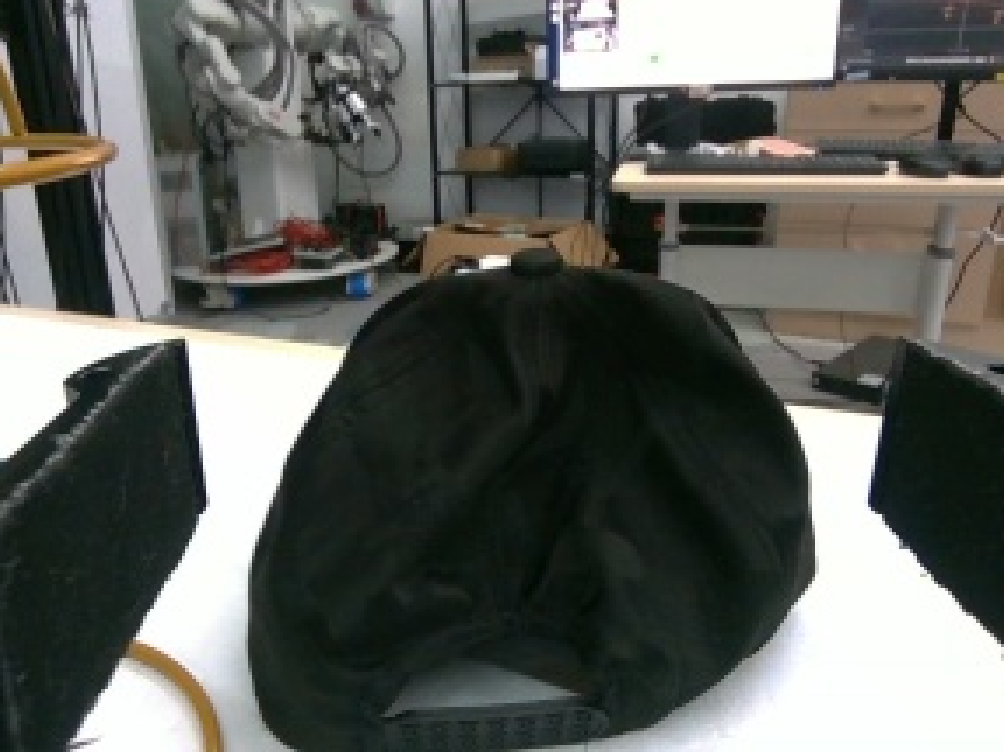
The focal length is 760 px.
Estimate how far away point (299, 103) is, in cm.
313.4
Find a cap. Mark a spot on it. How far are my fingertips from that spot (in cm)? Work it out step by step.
Where the fingertips would meet: at (514, 375), depth ≈ 11.2 cm
Cap: at (536, 491), depth ≈ 25.1 cm
Forward = object depth − fingertip depth = 25.1 − 11.2 = 13.9 cm
Right of the fingertips ≈ 1.8 cm
Down from the fingertips ≈ 4.6 cm
Distance = √(forward² + right² + down²) = √(13.9² + 1.8² + 4.6²) = 14.8 cm
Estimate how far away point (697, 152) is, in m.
1.73
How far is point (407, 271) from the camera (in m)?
3.61
